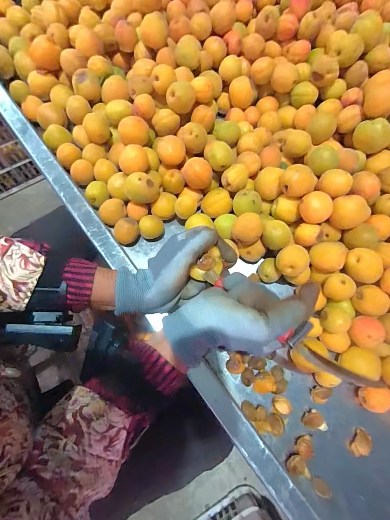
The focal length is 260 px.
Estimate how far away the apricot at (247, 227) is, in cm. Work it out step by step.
Edges: (247, 212), (247, 245)
Actual span ≈ 4.5 cm
Span in pixels = 245 - 212 = 33 px
Distance from the camera = focal length * actual span / span in pixels = 260 * 4.5 / 33 = 35.5 cm
